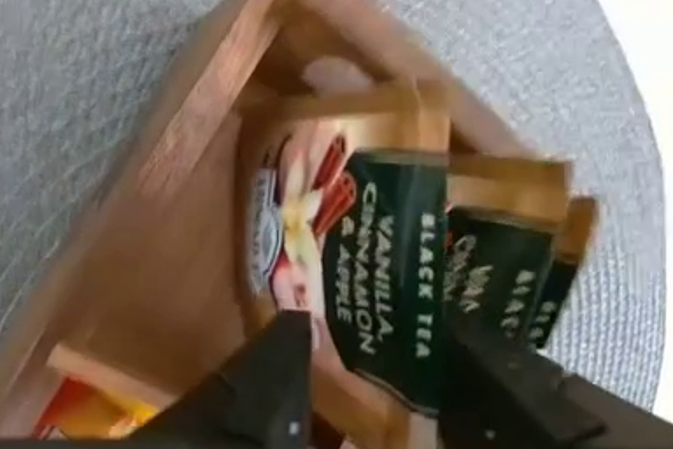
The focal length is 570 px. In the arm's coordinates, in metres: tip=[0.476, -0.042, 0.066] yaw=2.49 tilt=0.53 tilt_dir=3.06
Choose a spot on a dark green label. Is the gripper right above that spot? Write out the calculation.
Dark green label: at (356, 241)
Spot straight below the gripper: (369, 320)
Offset right in the image ≈ -0.007 m
Offset up in the image ≈ 0.016 m
Image right, in the arm's axes = (cos(yaw), sin(yaw)) = (cos(2.49), sin(2.49)) = (-0.795, 0.606)
Image up, in the arm's axes = (-sin(yaw), cos(yaw)) = (-0.606, -0.795)
Move = offset right × image right + offset up × image up = -0.007 × (-0.795, 0.606) + 0.016 × (-0.606, -0.795) = (-0.004, -0.017) m
Target = tip + move = (0.476, -0.042) + (-0.004, -0.017) = (0.472, -0.059) m
Length of the move = √((-0.004)² + (-0.017)²) = 0.017 m
Lined up (within 0.02 m)? 0.017 < 0.02, so yes
